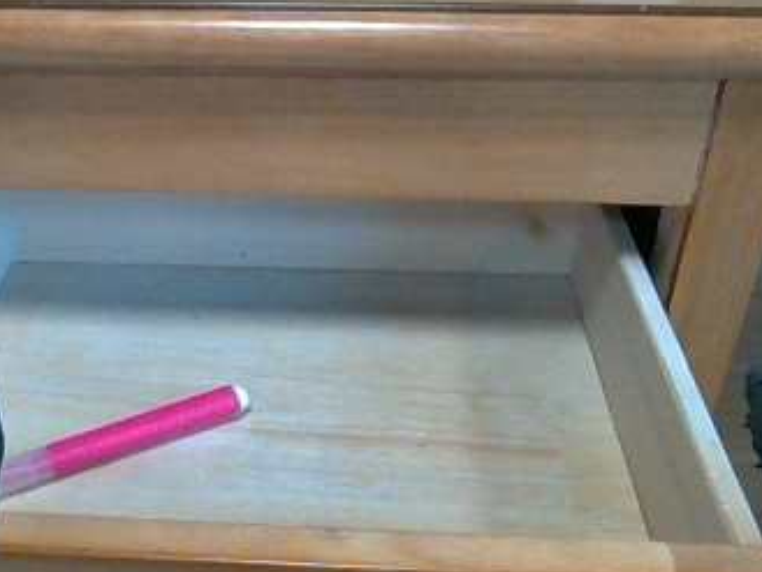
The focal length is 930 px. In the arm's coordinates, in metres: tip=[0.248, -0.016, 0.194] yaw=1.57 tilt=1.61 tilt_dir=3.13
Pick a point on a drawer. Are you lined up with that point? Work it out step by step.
Drawer: pixel (469, 485)
Spot straight below the gripper: below the picture
Error right in the picture ≈ 0.064 m
Error up in the picture ≈ 0.221 m
Picture right, in the arm's axes = (cos(yaw), sin(yaw)) = (cos(1.57), sin(1.57)) = (0.001, 1.000)
Picture up, in the arm's axes = (-sin(yaw), cos(yaw)) = (-1.000, 0.001)
Move = error right × picture right + error up × picture up = 0.064 × (0.001, 1.000) + 0.221 × (-1.000, 0.001) = (-0.221, 0.064) m
Goal = tip + move = (0.248, -0.016) + (-0.221, 0.064) = (0.027, 0.048) m
Length of the move = √((-0.221)² + 0.064²) = 0.230 m
Lined up (within 0.02 m)? 0.230 ≥ 0.02, so no
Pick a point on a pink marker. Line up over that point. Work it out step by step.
Pink marker: pixel (63, 457)
Spot straight below the gripper: below the picture
Error right in the picture ≈ -0.116 m
Error up in the picture ≈ 0.232 m
Picture right, in the arm's axes = (cos(yaw), sin(yaw)) = (cos(1.57), sin(1.57)) = (0.001, 1.000)
Picture up, in the arm's axes = (-sin(yaw), cos(yaw)) = (-1.000, 0.001)
Move = error right × picture right + error up × picture up = -0.116 × (0.001, 1.000) + 0.232 × (-1.000, 0.001) = (-0.232, -0.116) m
Goal = tip + move = (0.248, -0.016) + (-0.232, -0.116) = (0.016, -0.132) m
Length of the move = √((-0.232)² + (-0.116)²) = 0.259 m
Lined up already (within 0.02 m)? 0.259 ≥ 0.02, so no
